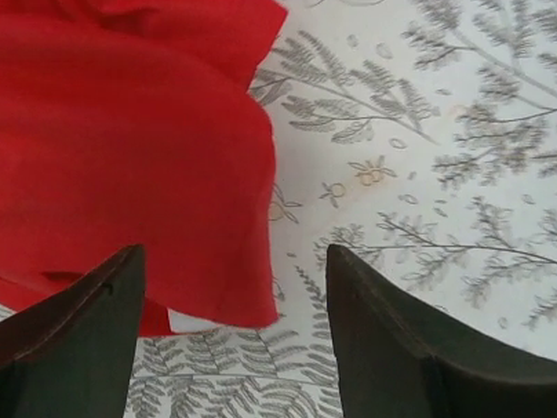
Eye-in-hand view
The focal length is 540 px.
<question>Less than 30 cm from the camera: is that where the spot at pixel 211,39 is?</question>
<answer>Yes.</answer>
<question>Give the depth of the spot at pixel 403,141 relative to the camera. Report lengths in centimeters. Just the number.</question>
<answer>22.2</answer>
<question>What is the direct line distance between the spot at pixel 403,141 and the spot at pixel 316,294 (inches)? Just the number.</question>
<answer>2.8</answer>
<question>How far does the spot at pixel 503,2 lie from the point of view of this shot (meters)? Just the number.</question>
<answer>0.216</answer>
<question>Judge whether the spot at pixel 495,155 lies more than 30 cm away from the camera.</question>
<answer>No.</answer>
